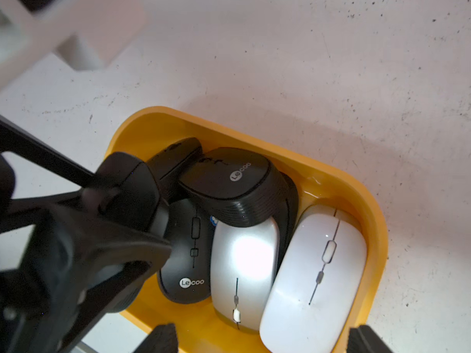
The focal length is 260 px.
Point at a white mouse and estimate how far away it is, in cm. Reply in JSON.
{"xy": [319, 274], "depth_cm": 19.1}
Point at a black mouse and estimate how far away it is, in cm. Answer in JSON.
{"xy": [191, 229], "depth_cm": 22.8}
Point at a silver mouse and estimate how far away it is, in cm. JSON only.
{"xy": [245, 247], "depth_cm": 21.0}
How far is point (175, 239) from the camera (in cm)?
22.8
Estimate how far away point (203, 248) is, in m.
0.227
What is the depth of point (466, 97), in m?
0.227
